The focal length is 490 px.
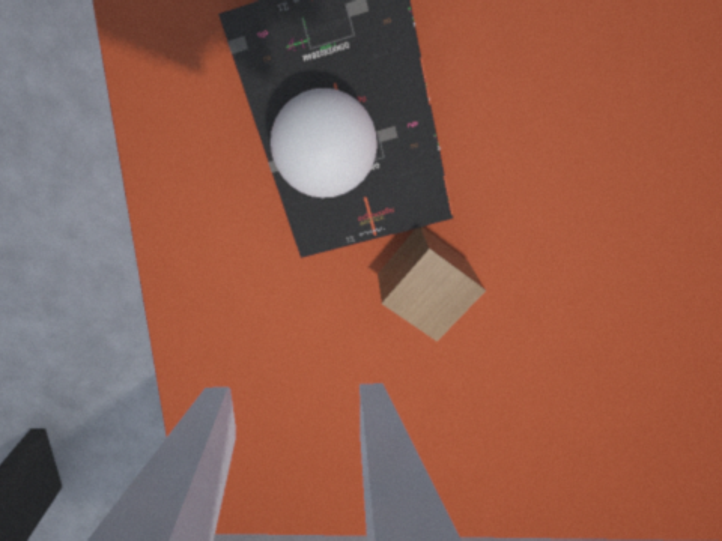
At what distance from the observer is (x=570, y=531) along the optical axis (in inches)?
20.64

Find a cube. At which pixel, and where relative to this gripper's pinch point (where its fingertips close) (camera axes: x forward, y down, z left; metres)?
(429, 284), offset (0.236, -0.021, -0.062)

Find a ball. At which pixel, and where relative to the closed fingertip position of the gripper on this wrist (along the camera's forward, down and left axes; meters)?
(324, 143), offset (0.168, -0.103, 0.007)

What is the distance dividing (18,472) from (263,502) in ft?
3.798

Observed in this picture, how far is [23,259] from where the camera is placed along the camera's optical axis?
46.53 inches

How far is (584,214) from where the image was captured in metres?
0.385

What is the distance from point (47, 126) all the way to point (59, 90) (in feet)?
0.286

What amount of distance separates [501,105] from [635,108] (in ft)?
0.310

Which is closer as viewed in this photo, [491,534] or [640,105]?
[640,105]

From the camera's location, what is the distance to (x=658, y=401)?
0.459m

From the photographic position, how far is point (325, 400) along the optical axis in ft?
1.473

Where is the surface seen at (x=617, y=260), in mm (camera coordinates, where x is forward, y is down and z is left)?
(402, -8, -204)

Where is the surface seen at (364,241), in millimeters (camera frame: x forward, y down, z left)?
(374, -22, -2)

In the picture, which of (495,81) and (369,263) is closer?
(495,81)

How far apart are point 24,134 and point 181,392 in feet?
3.119

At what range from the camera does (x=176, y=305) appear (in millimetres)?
406

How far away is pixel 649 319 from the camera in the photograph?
424 mm

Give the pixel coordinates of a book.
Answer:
[366,69]

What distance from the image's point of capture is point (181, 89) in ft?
1.113
